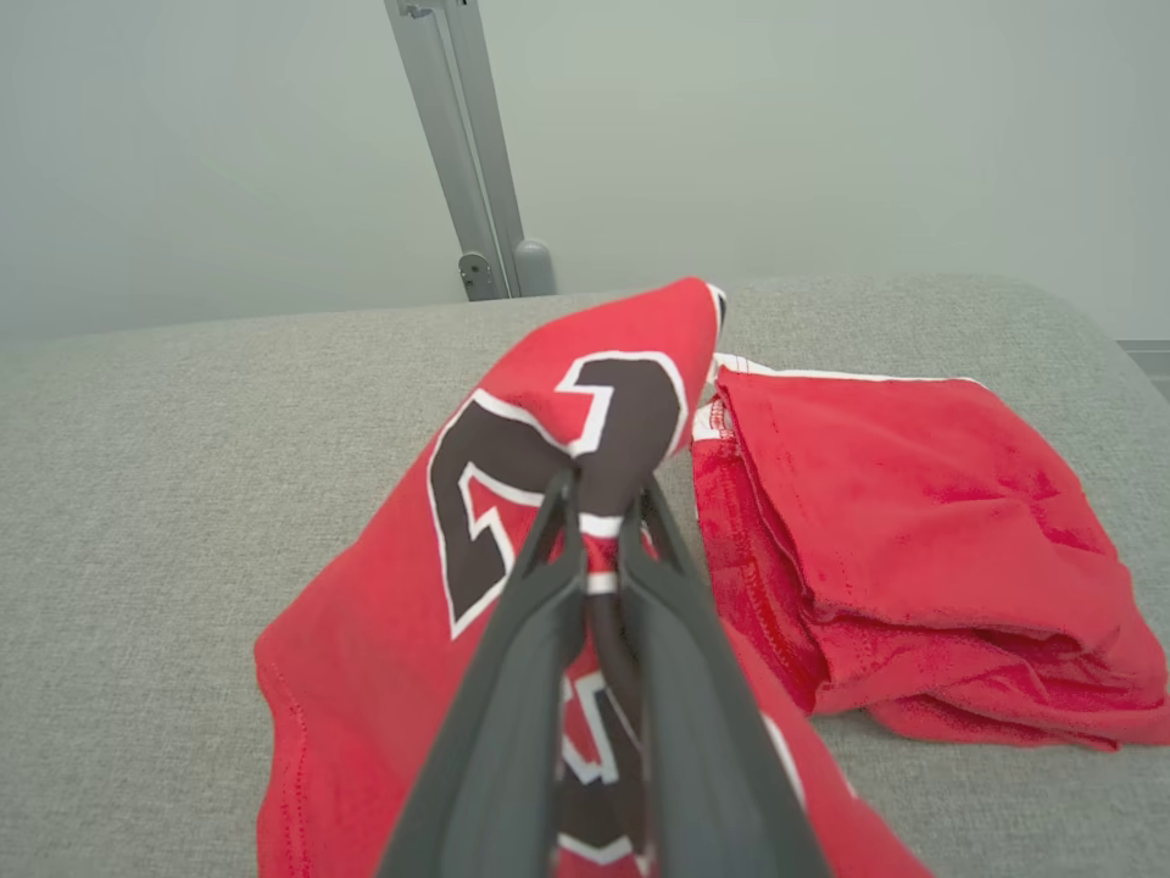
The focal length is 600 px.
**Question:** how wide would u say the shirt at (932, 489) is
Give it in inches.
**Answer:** 5.9 inches

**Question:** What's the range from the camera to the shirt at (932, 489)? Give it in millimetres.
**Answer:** 232 millimetres

